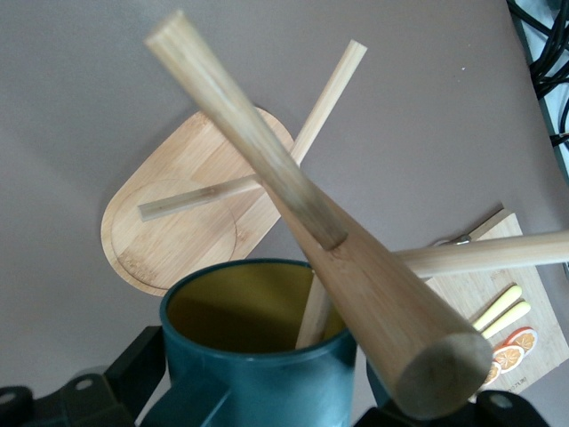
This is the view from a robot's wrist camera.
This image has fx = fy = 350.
Along the tool axis, the cup sits beyond the tool tip by 1.6 centimeters.
Relative to the gripper, the cup is on the left.
According to the wrist camera, the cup sits relative to the claw's center line at 0.9 centimeters up.
